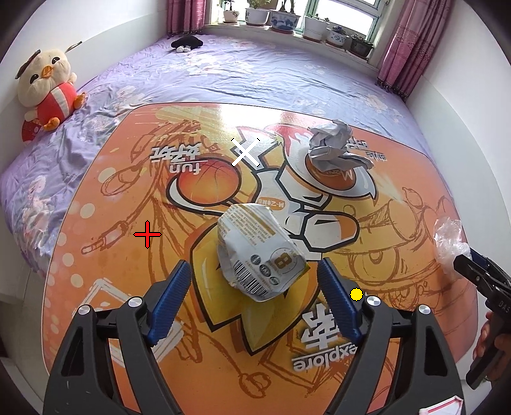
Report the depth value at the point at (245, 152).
About 19.9 cm.

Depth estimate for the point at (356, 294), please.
About 7.6 cm.

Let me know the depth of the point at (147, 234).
About 14.0 cm.

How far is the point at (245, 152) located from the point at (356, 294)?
About 16.8 cm.

